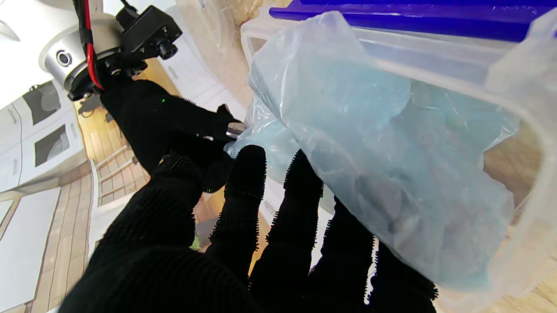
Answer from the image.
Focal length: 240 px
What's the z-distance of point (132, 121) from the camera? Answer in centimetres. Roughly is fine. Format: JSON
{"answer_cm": 20}
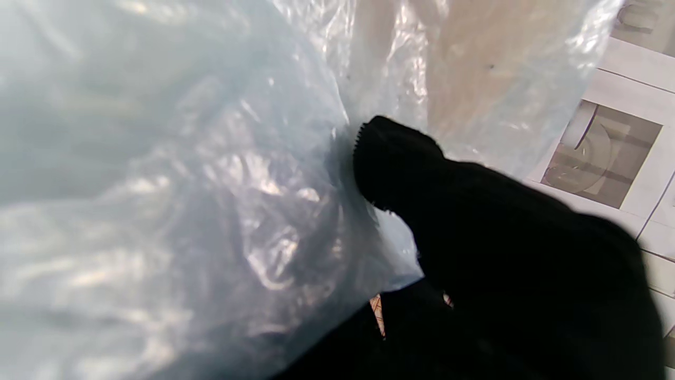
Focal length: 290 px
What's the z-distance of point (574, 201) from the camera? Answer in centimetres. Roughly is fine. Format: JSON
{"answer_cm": 42}
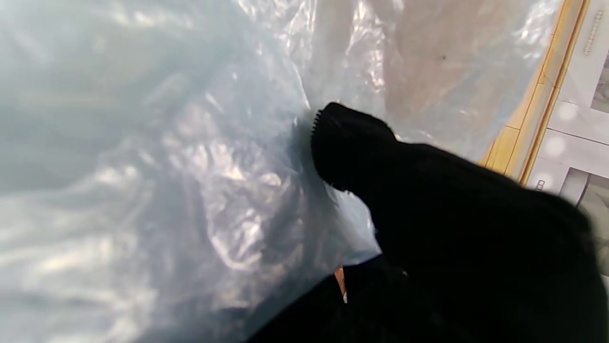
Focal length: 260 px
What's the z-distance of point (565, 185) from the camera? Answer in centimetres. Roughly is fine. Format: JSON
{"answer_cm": 36}
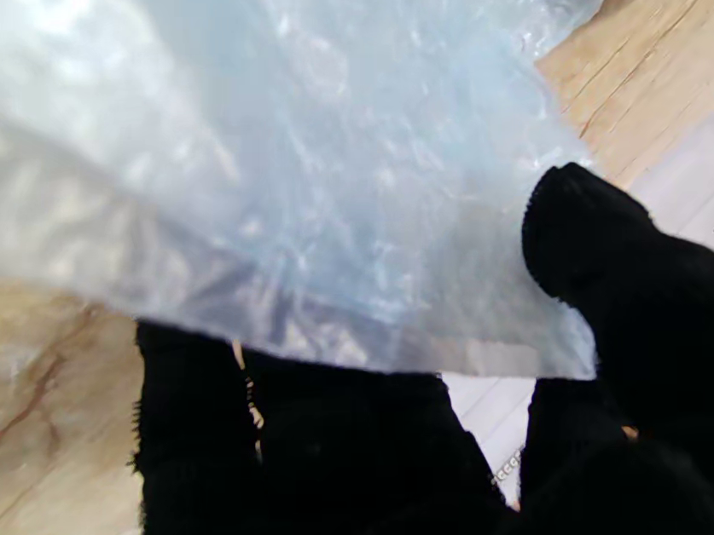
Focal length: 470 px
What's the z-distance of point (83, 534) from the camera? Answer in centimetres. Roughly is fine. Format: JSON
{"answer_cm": 22}
